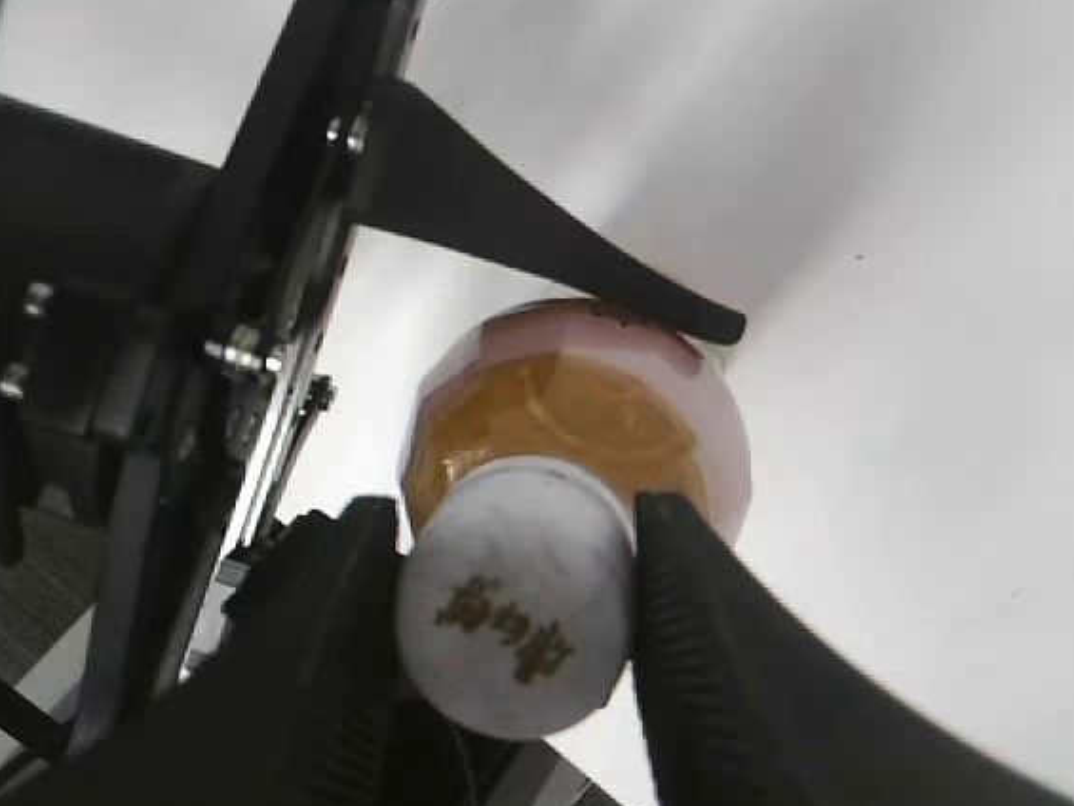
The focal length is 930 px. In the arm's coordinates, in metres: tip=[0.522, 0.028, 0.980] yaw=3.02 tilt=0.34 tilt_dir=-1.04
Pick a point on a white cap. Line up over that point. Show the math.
White cap: pixel (516, 605)
Where the gripper would land: (519, 565)
Offset right in the picture ≈ 0.001 m
Offset up in the picture ≈ -0.001 m
Picture right, in the arm's axes = (cos(yaw), sin(yaw)) = (cos(3.02), sin(3.02)) = (-0.993, 0.121)
Picture up, in the arm's axes = (-sin(yaw), cos(yaw)) = (-0.121, -0.993)
Move = offset right × picture right + offset up × picture up = 0.001 × (-0.993, 0.121) + (-0.001) × (-0.121, -0.993) = (-0.001, 0.001) m
New position = tip + move = (0.522, 0.028) + (-0.001, 0.001) = (0.521, 0.029) m
Length of the move = √((-0.001)² + 0.001²) = 0.001 m
Lined up before the move (within 0.02 m)? 0.001 < 0.02, so yes
